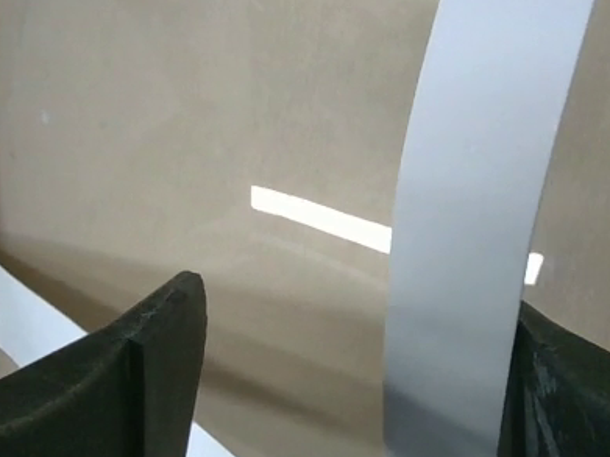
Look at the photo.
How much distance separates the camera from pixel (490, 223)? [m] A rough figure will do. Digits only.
0.11
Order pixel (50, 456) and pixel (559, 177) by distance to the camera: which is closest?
pixel (50, 456)
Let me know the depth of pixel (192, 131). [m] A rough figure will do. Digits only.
0.25
